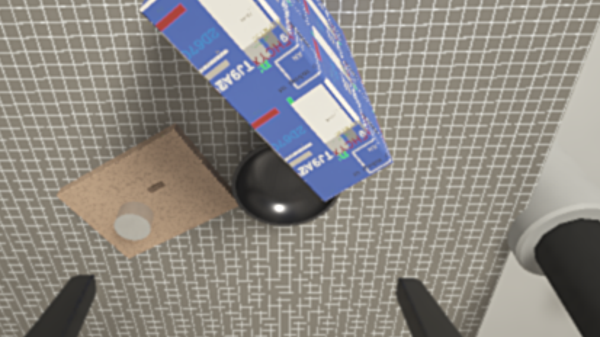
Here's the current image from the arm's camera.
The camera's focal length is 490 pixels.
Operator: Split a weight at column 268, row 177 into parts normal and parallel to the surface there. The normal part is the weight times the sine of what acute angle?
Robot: 89 deg
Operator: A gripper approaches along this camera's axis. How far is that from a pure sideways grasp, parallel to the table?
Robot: 52 deg
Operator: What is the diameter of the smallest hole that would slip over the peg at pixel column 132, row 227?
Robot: 0.03 m
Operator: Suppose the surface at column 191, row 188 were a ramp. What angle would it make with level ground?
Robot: 0 deg
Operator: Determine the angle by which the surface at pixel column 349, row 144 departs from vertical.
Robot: 90 deg
